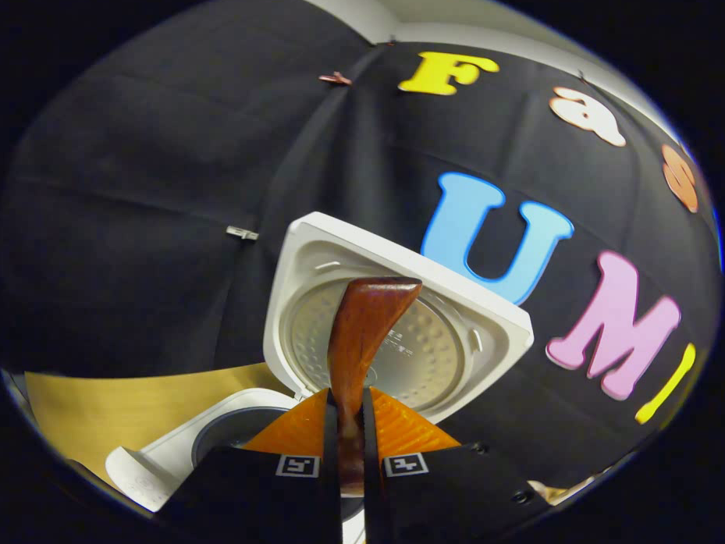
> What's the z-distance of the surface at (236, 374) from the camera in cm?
about 41.9cm
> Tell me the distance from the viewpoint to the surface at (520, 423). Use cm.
about 40.3cm
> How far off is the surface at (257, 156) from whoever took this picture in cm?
about 71.7cm
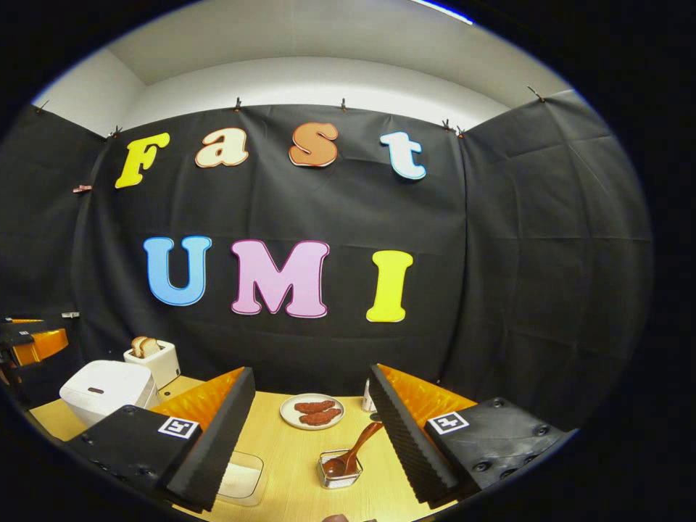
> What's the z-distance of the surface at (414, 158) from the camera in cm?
about 90.0cm
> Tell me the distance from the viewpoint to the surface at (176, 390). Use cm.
about 53.1cm
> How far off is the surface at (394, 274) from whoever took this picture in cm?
about 85.2cm
